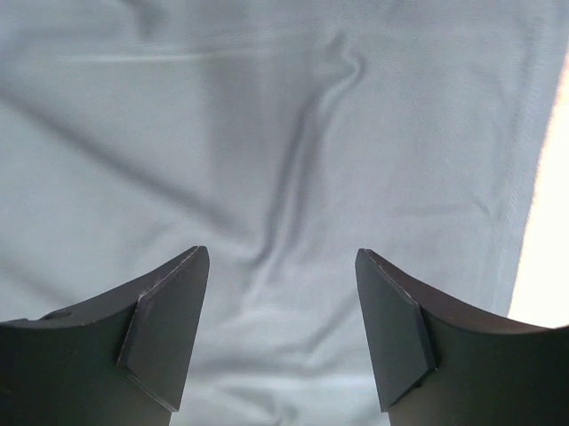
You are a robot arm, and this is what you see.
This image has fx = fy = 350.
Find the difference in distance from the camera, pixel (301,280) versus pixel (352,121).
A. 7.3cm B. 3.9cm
B.
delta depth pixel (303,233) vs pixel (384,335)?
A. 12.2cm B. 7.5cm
A.
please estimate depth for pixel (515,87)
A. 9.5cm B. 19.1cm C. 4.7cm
B.
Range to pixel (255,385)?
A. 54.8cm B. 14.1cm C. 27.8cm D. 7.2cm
C.
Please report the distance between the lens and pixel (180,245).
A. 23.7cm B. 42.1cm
A.
